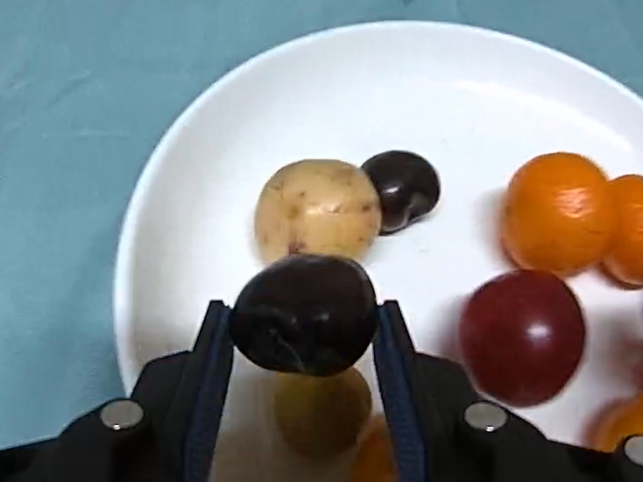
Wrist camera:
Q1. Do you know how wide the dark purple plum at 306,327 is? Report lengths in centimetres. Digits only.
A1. 3.1

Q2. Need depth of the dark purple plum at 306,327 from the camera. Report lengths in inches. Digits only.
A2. 4.2

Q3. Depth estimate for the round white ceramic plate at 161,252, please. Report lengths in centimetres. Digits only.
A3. 16.2

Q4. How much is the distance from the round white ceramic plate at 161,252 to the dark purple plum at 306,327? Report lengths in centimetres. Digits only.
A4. 7.0

